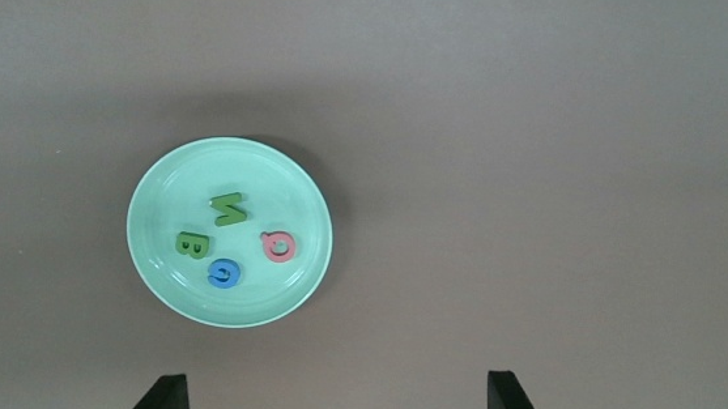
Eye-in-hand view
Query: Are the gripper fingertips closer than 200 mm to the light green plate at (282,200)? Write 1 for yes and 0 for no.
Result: 0
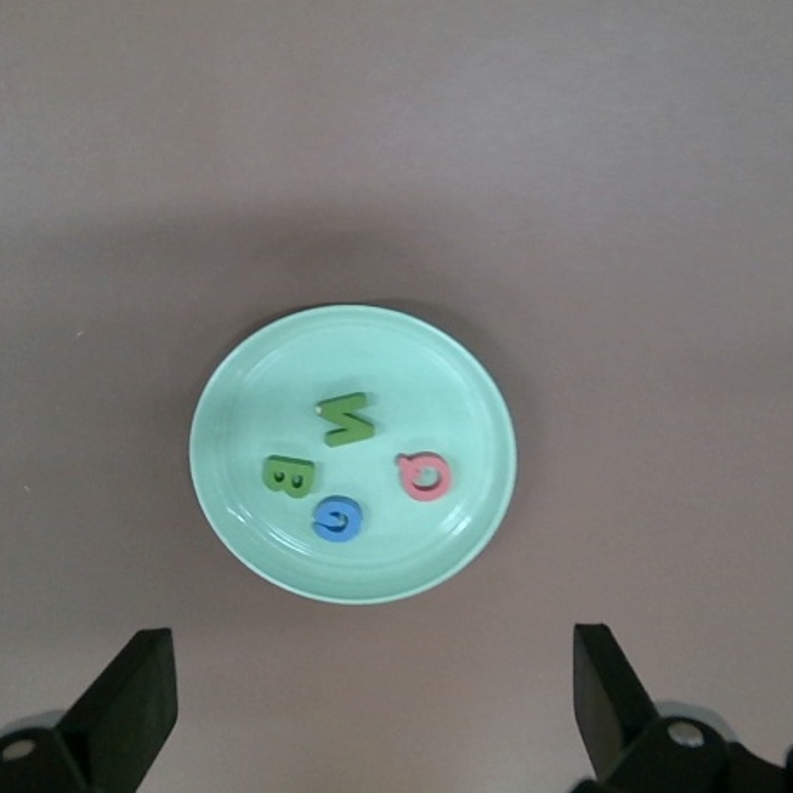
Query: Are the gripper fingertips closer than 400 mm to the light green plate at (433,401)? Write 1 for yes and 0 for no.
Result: 1
